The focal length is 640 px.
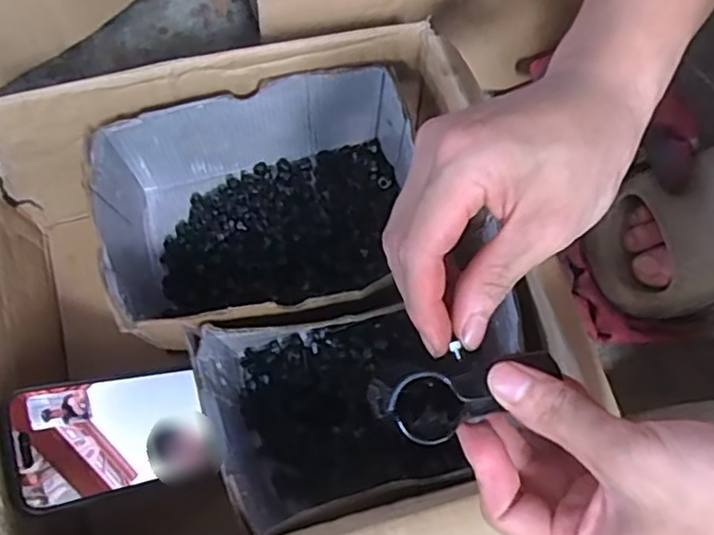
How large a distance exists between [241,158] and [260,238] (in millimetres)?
68

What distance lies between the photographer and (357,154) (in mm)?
506

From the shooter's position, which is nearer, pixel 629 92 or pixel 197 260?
pixel 629 92

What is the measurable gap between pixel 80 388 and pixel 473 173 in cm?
27.9

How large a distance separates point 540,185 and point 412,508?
175 millimetres

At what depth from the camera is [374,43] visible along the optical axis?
43.1cm

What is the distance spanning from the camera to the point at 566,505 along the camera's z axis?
27.0cm

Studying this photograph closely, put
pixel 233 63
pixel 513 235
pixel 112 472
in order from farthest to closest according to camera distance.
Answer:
pixel 233 63 → pixel 112 472 → pixel 513 235

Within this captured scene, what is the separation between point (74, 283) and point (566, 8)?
17.10 inches

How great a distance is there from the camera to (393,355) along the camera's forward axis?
0.449m

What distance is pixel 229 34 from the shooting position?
0.580 metres

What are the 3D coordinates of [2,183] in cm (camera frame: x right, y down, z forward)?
(-24.7, -5.8, 45.0)

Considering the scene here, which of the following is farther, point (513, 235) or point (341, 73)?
point (341, 73)

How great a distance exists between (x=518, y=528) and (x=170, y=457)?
0.228 m

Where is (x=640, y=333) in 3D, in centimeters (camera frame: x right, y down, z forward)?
(21.2, 4.9, 47.8)

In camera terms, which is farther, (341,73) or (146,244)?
(146,244)

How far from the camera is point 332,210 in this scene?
1.650 ft

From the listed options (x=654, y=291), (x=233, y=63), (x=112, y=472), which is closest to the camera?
(x=112, y=472)

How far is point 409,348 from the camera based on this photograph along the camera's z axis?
0.452 meters

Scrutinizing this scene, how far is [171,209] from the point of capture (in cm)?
50.4

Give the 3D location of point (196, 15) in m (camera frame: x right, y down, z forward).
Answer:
(-0.147, -0.231, 0.590)

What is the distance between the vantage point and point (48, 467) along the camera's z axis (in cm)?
35.8

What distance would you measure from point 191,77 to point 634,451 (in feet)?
1.118
